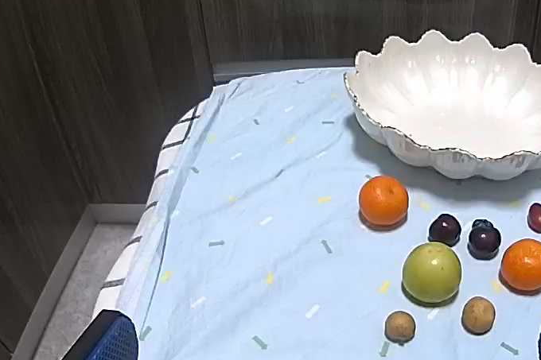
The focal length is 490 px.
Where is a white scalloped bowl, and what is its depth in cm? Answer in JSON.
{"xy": [469, 106], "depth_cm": 61.9}
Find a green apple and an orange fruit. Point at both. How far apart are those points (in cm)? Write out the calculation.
Green apple: pixel (433, 272), depth ≈ 36.8 cm
Orange fruit: pixel (381, 199), depth ≈ 44.2 cm
Offset across the image ≈ 6.3 cm
Depth offset = 44.2 - 36.8 = 7.4 cm
Straight-line distance = √(offset across the image² + depth offset²) = √(6.3² + 7.4²) = 9.7 cm
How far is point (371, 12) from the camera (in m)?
0.792
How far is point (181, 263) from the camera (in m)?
0.421
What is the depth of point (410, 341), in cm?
35.4
